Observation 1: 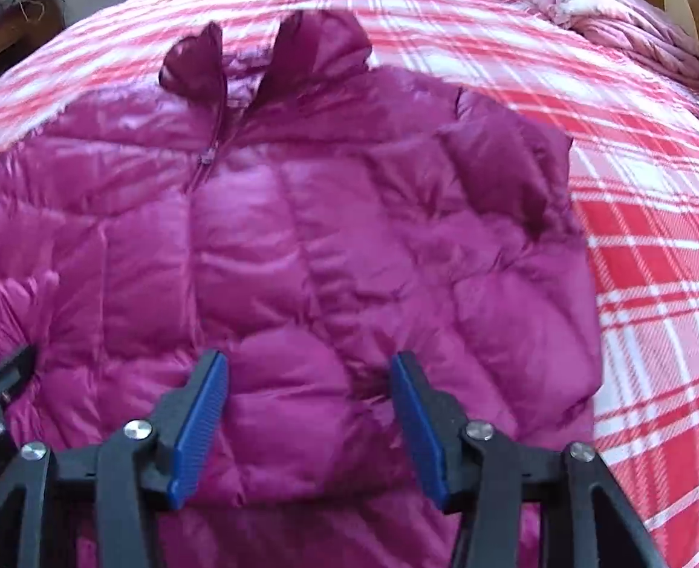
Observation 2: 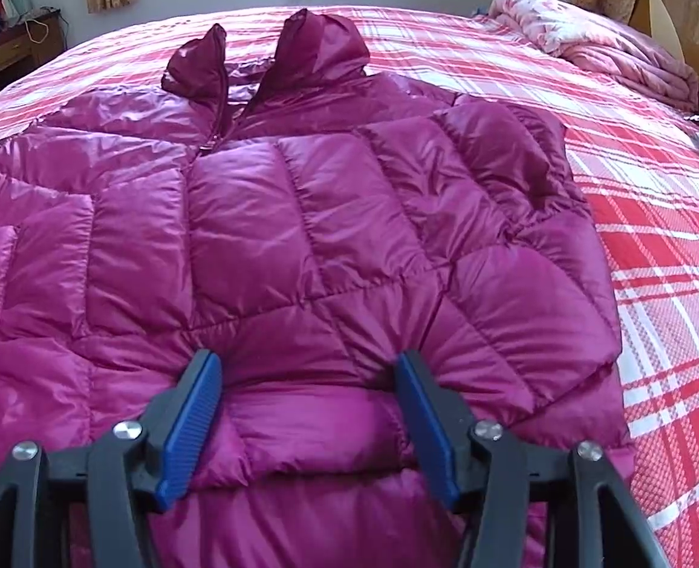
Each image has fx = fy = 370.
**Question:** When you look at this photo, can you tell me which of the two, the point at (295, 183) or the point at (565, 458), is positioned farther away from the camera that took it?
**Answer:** The point at (295, 183)

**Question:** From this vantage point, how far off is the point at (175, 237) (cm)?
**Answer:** 12.9 cm

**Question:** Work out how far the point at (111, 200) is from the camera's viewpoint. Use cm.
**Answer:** 13.8 cm

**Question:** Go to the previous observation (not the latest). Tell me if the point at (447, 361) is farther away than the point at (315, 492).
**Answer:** Yes

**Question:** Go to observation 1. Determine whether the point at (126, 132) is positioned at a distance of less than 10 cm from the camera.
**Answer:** No

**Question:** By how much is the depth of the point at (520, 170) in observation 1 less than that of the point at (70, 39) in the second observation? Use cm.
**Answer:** 128.4 cm

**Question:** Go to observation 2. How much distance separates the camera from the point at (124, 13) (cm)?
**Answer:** 143.4 cm

